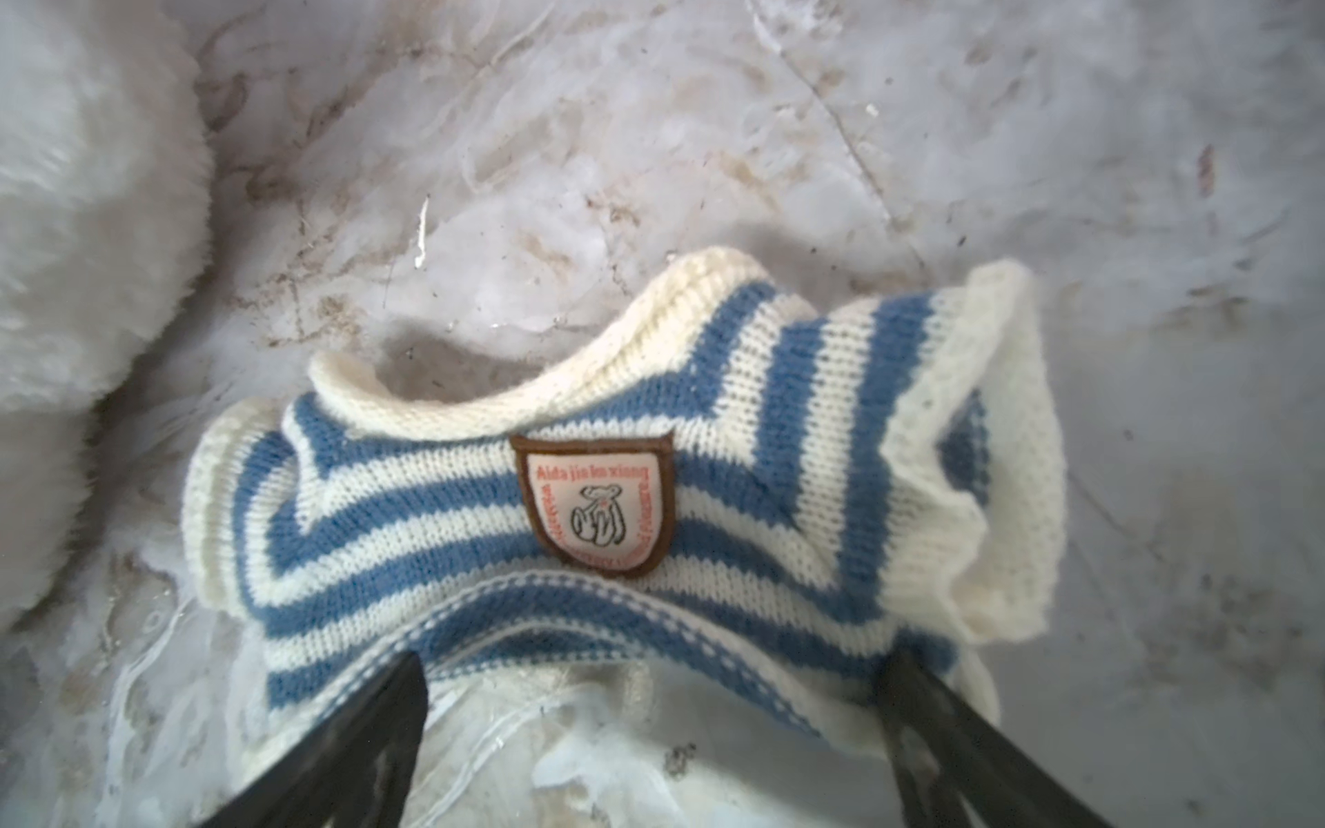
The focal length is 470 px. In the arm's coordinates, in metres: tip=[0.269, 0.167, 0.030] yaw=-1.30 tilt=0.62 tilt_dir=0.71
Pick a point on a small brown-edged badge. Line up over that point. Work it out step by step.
Small brown-edged badge: at (595, 487)
Where the gripper would land: (649, 671)
Error right in the picture ≈ -0.008 m
Error up in the picture ≈ 0.035 m
Picture right, in the arm's axes = (cos(yaw), sin(yaw)) = (cos(-1.30), sin(-1.30)) = (0.267, -0.964)
Picture up, in the arm's axes = (-sin(yaw), cos(yaw)) = (0.964, 0.267)
Move = error right × picture right + error up × picture up = -0.008 × (0.267, -0.964) + 0.035 × (0.964, 0.267) = (0.032, 0.017) m
Goal = tip + move = (0.269, 0.167) + (0.032, 0.017) = (0.301, 0.184) m
Length of the move = √(0.032² + 0.017²) = 0.036 m
Lined up to begin with (within 0.02 m)? 0.036 ≥ 0.02, so no
